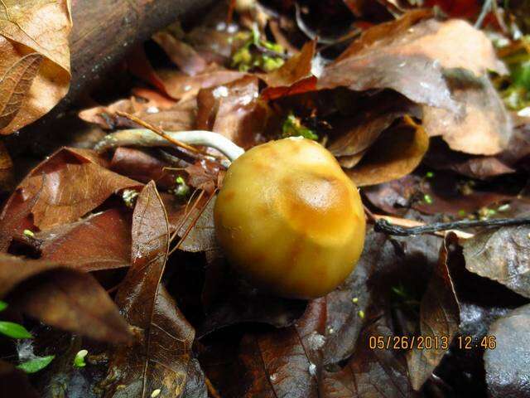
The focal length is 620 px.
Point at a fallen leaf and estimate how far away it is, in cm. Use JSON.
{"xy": [435, 323], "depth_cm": 14.9}
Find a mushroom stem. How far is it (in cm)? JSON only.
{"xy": [177, 135], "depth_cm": 16.8}
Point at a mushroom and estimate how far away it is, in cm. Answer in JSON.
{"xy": [283, 212], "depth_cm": 13.3}
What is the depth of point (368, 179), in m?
0.177
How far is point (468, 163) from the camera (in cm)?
19.3
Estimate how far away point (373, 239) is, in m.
0.170
